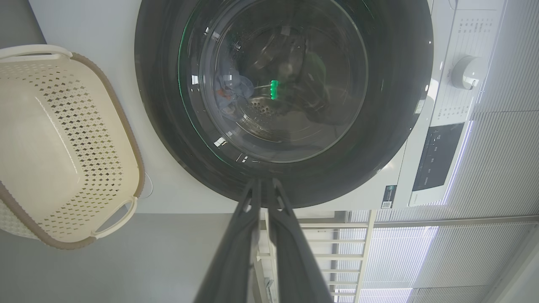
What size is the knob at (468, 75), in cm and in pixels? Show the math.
Physical size ≈ 5.9 cm
Opposite edges: (466, 89), (471, 55)
Size in pixels = √((471 − 466)² + (89 − 55)²) = 34 px
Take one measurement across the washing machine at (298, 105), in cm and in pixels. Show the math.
Physical size ≈ 64.8 cm
Opposite edges: (144, 105), (472, 105)
Size in pixels = 472 − 144 = 328 px
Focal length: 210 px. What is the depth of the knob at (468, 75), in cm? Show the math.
Distance = focal length × physical size ÷ size in pixels = 210 × 5.9 ÷ 34 = 36.4 cm
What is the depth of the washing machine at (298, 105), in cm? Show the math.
Distance = focal length × physical size ÷ size in pixels = 210 × 64.8 ÷ 328 = 41.5 cm
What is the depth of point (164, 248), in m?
0.79
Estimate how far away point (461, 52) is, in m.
0.36
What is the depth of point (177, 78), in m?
0.38
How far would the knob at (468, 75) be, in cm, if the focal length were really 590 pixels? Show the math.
Distance = focal length × physical size ÷ size in pixels = 590 × 5.9 ÷ 34 = 102.4 cm
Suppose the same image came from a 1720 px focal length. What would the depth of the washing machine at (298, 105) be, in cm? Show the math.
Distance = focal length × physical size ÷ size in pixels = 1720 × 64.8 ÷ 328 = 339.8 cm
